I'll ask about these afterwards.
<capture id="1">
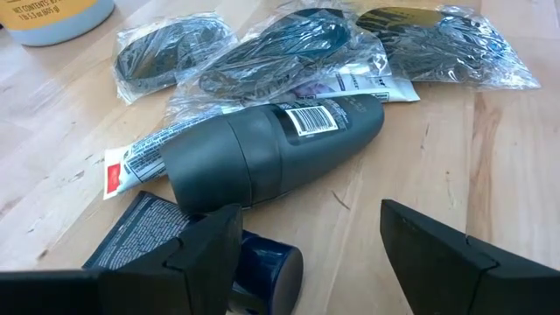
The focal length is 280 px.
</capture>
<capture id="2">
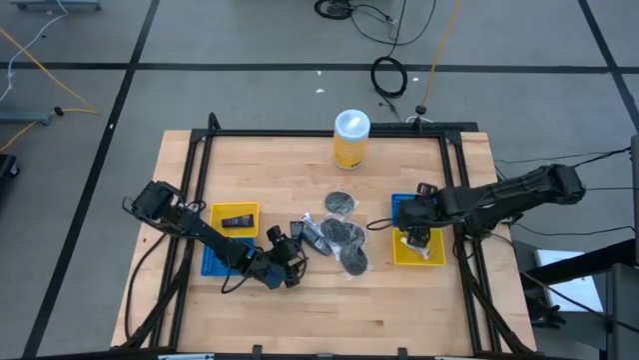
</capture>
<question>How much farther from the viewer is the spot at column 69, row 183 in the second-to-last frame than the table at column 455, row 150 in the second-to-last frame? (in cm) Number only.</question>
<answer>2.2</answer>
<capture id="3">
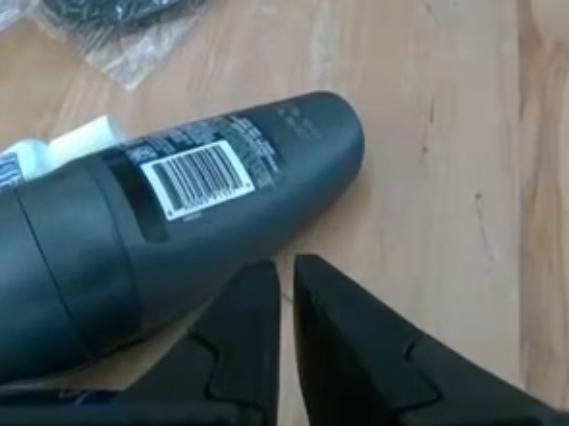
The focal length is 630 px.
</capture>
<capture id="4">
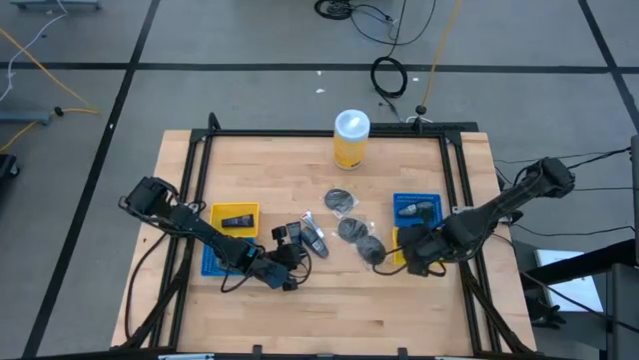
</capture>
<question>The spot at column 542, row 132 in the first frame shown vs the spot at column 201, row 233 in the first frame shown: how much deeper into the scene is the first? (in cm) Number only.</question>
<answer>7.0</answer>
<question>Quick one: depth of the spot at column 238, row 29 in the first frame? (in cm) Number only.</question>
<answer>25.5</answer>
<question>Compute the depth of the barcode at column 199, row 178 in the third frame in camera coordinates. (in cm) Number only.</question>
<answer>14.1</answer>
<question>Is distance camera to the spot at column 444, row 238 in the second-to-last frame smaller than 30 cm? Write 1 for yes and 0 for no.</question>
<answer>1</answer>
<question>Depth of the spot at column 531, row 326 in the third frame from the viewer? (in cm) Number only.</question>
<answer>14.6</answer>
